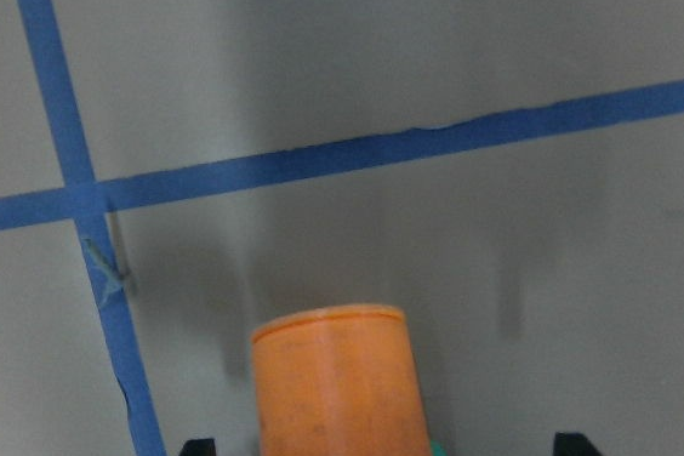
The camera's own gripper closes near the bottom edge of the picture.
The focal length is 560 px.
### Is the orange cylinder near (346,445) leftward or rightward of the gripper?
Left.

